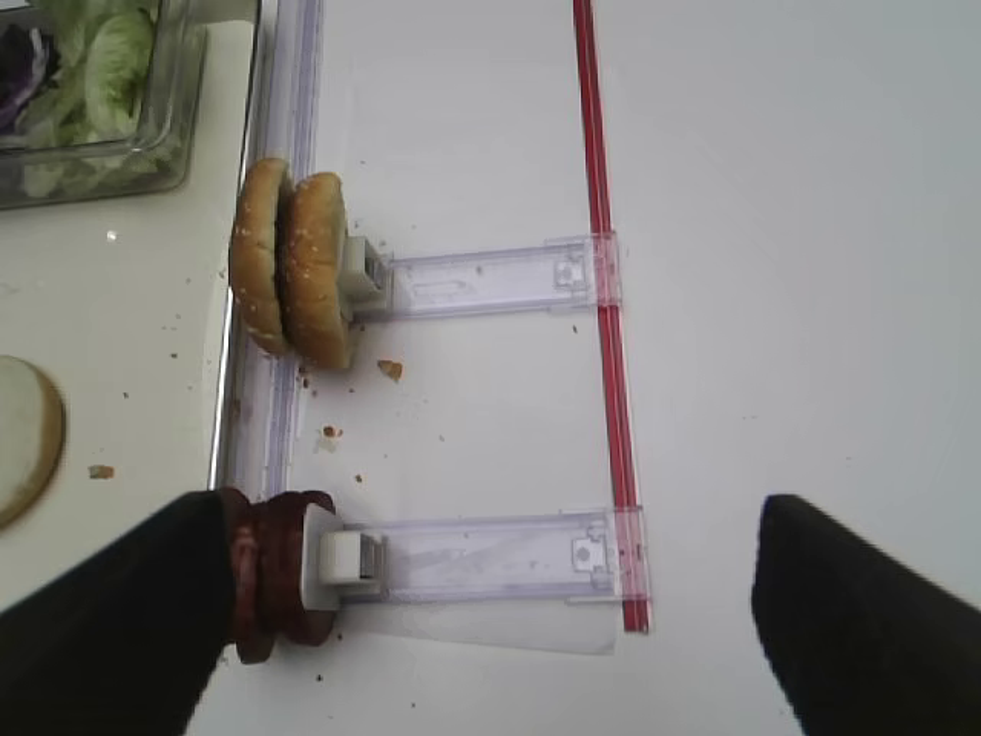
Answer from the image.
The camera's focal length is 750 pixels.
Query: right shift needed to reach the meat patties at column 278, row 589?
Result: no
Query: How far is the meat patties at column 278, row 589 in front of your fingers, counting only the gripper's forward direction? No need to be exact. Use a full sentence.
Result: The gripper's remaining advance to be level with the meat patties at column 278, row 589 is 0.13 m.
